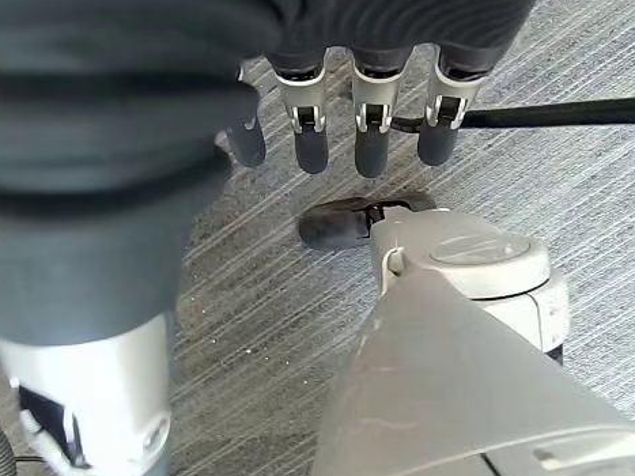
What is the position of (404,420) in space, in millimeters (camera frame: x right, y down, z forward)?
(26, 56, 131)

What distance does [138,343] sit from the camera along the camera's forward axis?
0.213 ft

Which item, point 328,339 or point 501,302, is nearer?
point 501,302

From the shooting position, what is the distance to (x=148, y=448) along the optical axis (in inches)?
3.07

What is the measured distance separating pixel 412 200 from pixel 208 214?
0.924 ft

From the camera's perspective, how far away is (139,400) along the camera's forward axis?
69 millimetres

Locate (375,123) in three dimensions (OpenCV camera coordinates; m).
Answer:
(0.026, -0.051, 0.187)

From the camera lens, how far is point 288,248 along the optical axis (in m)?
0.594

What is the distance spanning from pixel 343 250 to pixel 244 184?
163 millimetres

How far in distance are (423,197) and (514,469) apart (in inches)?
20.04

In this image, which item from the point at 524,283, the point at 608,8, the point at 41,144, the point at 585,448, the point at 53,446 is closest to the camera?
the point at 41,144

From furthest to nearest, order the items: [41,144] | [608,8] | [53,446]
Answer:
[608,8]
[53,446]
[41,144]

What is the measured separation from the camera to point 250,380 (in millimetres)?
624

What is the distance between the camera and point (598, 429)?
11.2 centimetres

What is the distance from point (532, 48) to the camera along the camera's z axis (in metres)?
0.542

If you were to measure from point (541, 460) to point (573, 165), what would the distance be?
0.568 metres

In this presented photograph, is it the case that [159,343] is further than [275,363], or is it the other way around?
[275,363]

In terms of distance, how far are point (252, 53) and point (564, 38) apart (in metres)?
0.623

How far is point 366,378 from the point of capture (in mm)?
166

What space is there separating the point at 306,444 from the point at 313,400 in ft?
0.221

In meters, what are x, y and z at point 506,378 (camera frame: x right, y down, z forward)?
(0.062, 0.046, 0.140)

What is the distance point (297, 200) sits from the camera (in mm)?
586
